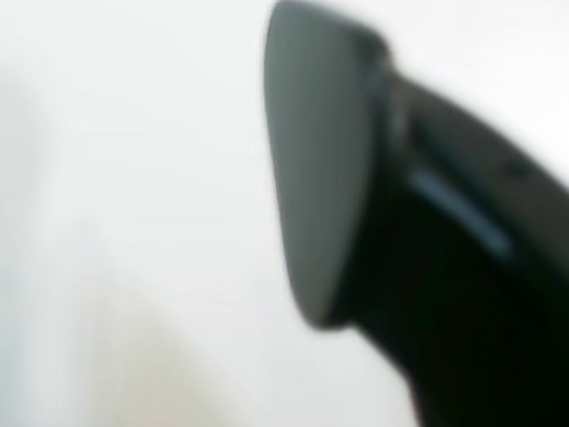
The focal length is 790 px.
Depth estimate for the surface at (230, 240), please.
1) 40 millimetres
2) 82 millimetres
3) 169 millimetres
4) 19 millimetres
3)

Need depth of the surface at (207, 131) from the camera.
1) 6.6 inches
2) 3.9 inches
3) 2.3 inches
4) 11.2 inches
1)

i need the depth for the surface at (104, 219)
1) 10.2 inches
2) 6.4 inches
2)

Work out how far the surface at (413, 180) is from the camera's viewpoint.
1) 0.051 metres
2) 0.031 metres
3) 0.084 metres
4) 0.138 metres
3)

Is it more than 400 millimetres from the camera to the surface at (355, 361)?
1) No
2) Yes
1)

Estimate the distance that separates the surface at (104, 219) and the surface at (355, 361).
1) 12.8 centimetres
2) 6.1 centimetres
2)

